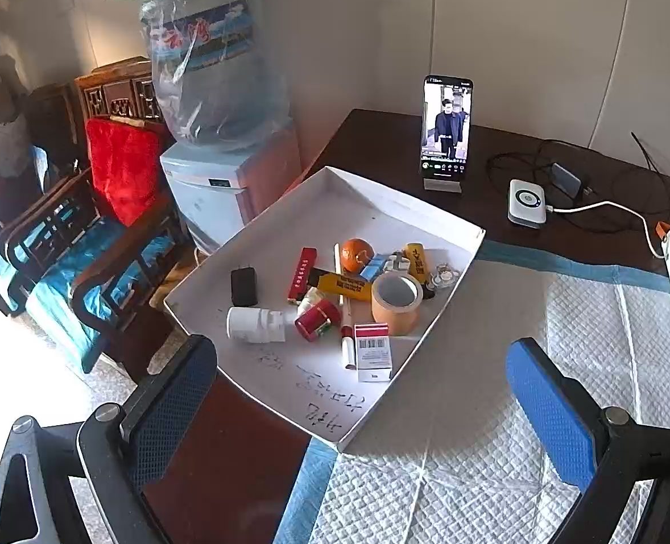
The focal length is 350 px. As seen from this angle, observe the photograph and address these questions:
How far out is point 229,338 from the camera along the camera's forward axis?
0.375 metres

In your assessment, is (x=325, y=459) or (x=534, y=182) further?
(x=534, y=182)

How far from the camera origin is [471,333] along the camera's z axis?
357 millimetres

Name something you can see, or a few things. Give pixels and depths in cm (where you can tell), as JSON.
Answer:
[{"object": "water dispenser", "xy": [220, 114]}, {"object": "tape roll", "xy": [395, 303], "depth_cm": 34.2}, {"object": "white charger puck", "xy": [526, 203], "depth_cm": 46.1}, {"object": "white shallow box", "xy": [274, 239], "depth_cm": 46.6}, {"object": "white bottle", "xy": [252, 324], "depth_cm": 34.5}, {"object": "red-and-white pack", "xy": [374, 351], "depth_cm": 31.8}]

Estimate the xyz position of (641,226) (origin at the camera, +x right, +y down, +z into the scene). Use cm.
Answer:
(53.0, -6.8, 43.1)

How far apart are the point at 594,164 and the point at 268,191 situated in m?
0.740

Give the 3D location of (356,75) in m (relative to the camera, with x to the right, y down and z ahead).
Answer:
(0.044, -0.441, 0.700)

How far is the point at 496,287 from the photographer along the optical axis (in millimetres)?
390

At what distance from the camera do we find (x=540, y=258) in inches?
16.07

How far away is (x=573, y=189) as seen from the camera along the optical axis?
47.5 centimetres

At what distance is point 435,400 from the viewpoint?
12.35 inches

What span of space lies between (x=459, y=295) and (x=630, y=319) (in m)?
0.245

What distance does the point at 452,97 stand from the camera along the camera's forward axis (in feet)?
1.498

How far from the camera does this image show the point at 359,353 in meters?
0.318

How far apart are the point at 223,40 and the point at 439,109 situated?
421 mm

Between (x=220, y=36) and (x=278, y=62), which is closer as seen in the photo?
(x=220, y=36)

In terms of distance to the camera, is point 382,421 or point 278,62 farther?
point 278,62

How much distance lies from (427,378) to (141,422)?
0.991 feet
